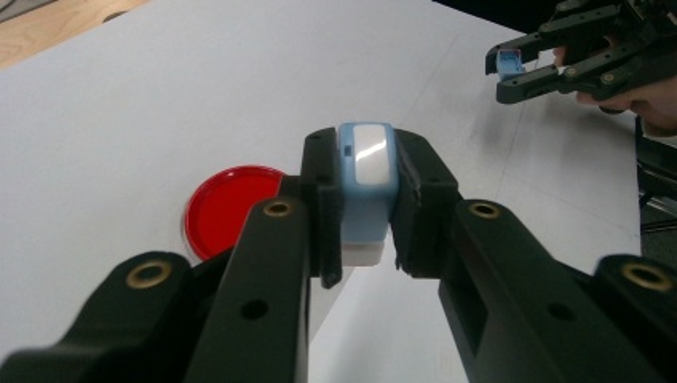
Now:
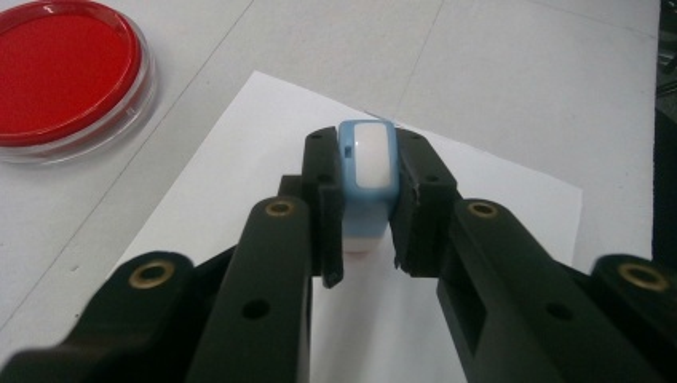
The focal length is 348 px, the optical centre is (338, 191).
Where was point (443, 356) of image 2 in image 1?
out of view
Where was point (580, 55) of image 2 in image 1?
[591, 245]
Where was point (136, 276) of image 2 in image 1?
on the gripper
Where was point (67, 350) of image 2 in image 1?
on the gripper
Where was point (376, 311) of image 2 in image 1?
out of view
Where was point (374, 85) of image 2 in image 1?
hidden
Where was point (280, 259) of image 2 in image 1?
on the gripper
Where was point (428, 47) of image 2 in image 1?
hidden
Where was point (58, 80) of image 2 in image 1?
hidden
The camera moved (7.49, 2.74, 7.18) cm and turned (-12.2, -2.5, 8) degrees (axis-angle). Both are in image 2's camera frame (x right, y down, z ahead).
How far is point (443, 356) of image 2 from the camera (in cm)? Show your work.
In image 1: out of view, so can't triangulate
Estimated depth ≈ 11.4 cm
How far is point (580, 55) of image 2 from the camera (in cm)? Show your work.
In image 1: (591, 245)
Lens distortion: small
With the camera's turn undone = (591, 245) rotated by (12.2, 2.5, -8) degrees = (615, 133)
Shift in y = 133 - 55 = 78 px
Pixels from centre = 133 - 191 = -58 px
Depth = (focal length * move down - pixels from centre * move ahead) / shift = (348 * 2.74 - (-58) * 7.18) / 78 = (953.52 - (-416.44)) / 78 = 1369.96 / 78 = 17.6 cm
